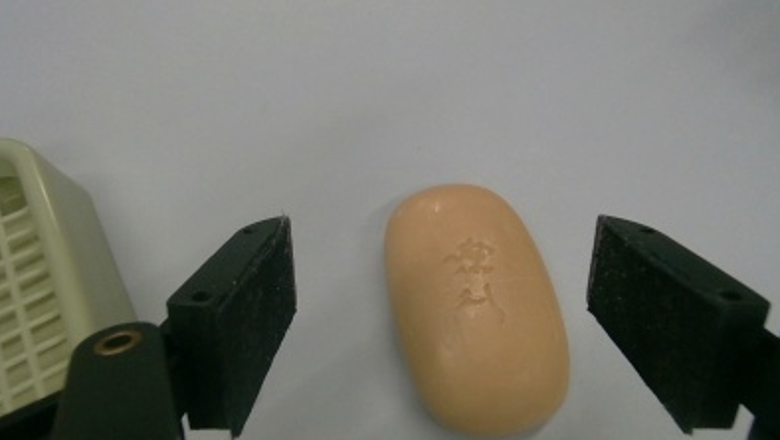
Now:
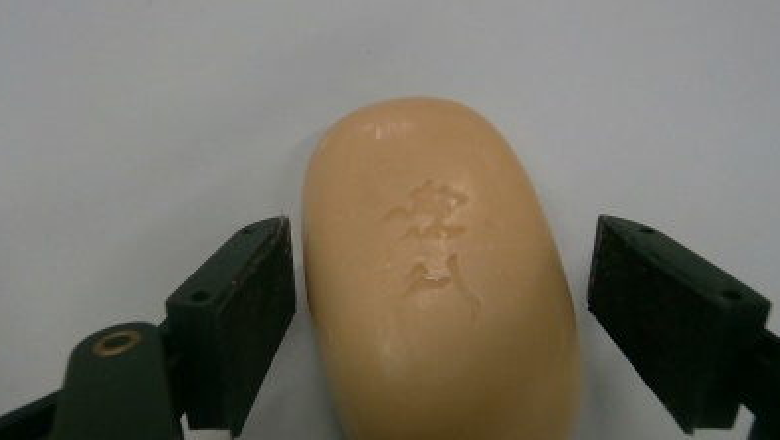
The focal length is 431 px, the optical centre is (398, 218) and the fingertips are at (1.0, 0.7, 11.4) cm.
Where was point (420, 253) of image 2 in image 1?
[467, 282]
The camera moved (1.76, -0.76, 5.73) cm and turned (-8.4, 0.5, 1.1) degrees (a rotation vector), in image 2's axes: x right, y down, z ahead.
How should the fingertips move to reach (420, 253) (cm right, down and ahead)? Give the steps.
Same point in image 1: (467, 282)
Lens distortion: small
Without the rotation = (467, 282) rotated by (8.4, -0.5, -1.1) degrees = (463, 217)
Disparity in x = 463 - 420 = 43 px
Pixels from centre = 463 - 398 = 65 px
Depth = (focal length * move right - pixels from centre * move ahead) / disparity = (431 * 1.76 - 65 * 5.73) / 43 = (758.56 - 372.45) / 43 = 386.11 / 43 = 9.0 cm
Right of the camera = (x - centre x) * depth / focal length = (420 - 398) * 9.0 / 431 = 0.5 cm
Down from the camera = (y - centre y) * depth / focal length = (253 - 218) * 9.0 / 431 = 0.7 cm
Offset = (right, down, depth) - fingertips = (0.5, 0.7, 9.0) - (1.0, 0.7, 11.4) = (-0.5, 0.0, -2.4) cm
Between the fingers? yes
